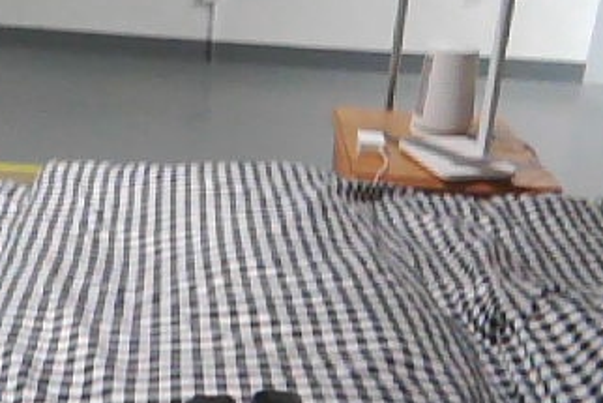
[request] Roughly how long would you say the white cylinder at 452,72 is? In feet, please. Leave out the unit.
[reply] 0.6
[request] For my lab report, what is the width of the white cylinder at 452,72? In feet, please. Leave out the unit.
[reply] 0.4
[request] Estimate the distance from the camera to the white cylinder at 452,72. In feet, please. Leave out the unit.
[reply] 6.4
